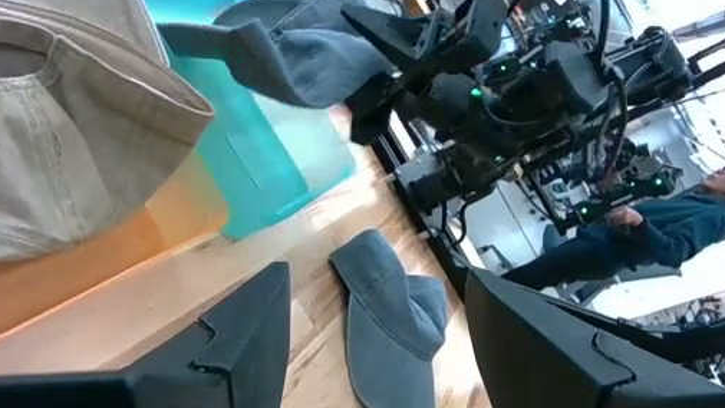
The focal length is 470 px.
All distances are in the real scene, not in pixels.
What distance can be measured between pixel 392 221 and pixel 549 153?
319 mm

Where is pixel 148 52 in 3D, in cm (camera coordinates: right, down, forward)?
(-14.0, -9.9, 30.3)

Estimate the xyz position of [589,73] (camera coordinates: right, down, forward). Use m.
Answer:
(0.193, -0.111, 0.399)

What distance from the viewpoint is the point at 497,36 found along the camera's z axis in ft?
1.18

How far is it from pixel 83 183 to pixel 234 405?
28.1 centimetres

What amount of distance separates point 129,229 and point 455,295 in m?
0.58

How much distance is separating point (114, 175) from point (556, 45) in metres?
0.36

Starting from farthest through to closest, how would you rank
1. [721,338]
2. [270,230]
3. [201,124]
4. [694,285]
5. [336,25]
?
1. [694,285]
2. [721,338]
3. [270,230]
4. [336,25]
5. [201,124]

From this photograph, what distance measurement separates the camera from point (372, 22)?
0.38m

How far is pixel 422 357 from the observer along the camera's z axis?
527mm

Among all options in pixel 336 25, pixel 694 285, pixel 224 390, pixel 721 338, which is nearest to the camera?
pixel 224 390

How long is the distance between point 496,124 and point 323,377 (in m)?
0.29

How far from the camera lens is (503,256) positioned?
359.1cm

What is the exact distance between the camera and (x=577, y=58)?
1.311ft

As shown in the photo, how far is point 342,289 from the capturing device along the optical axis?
539 mm

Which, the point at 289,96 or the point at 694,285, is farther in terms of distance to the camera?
the point at 694,285

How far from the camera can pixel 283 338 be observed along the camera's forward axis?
9.6 cm

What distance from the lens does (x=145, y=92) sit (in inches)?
11.68

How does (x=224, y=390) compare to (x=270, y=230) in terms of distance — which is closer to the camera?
(x=224, y=390)

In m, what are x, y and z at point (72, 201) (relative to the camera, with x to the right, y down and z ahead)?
(-0.180, -0.001, 0.284)

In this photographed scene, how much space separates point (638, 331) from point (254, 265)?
0.58 metres

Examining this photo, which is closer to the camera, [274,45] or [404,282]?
[274,45]

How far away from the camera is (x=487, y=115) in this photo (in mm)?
416
